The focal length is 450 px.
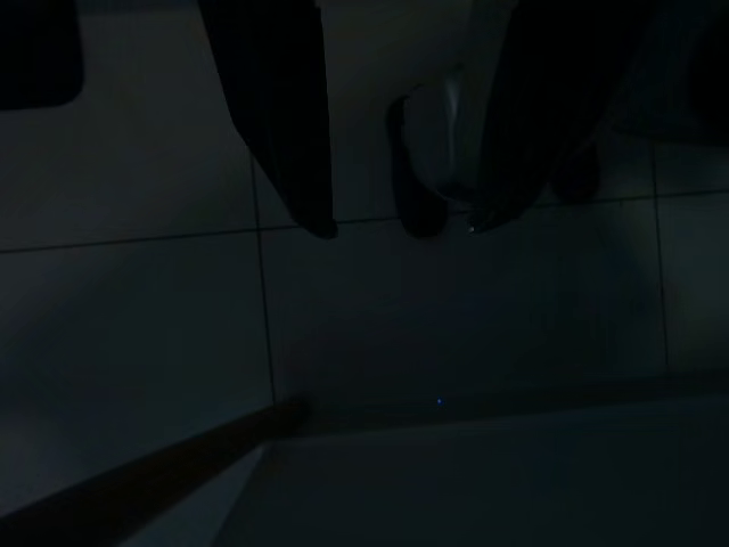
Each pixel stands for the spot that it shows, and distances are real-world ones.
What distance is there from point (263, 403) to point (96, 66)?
0.521 m

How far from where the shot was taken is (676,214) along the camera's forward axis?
0.649m

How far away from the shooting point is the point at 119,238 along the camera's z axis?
24.40 inches

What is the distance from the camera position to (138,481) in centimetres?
30.9

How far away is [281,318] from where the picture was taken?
62.9cm

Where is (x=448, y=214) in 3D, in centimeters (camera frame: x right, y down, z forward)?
(11.7, -9.3, 63.7)

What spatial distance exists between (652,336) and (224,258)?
2.053 ft

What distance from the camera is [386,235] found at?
0.635 m

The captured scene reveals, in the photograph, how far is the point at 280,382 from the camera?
0.631m

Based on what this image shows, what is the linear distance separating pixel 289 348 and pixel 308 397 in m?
0.074

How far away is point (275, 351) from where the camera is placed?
2.066ft

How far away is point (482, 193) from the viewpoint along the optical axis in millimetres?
93

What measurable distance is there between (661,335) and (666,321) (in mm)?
22

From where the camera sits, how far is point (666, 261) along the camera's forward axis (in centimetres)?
65.1

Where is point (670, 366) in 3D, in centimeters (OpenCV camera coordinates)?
(45.0, 12.6, 65.9)

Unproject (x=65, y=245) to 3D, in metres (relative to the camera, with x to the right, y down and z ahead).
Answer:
(-0.421, -0.050, 0.625)

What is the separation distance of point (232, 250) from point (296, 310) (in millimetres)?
121

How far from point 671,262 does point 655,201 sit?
0.305 feet
